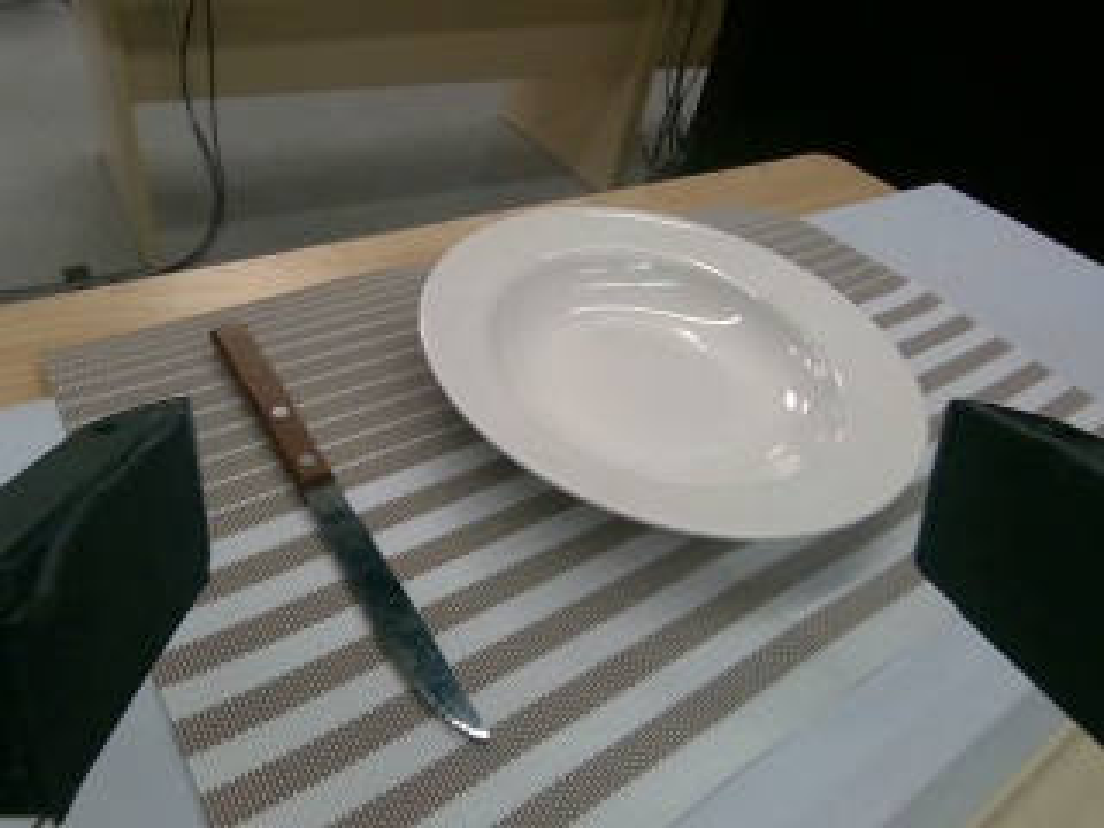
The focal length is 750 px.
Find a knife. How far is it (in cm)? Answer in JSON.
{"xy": [398, 626], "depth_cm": 23.8}
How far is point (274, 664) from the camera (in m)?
0.23
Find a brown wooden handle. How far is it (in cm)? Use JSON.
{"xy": [246, 363], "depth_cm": 31.0}
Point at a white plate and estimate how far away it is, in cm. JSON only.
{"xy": [664, 367], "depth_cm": 34.7}
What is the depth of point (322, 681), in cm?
22.4
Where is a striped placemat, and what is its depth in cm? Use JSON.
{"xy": [653, 646], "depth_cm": 24.8}
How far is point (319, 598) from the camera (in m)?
0.24
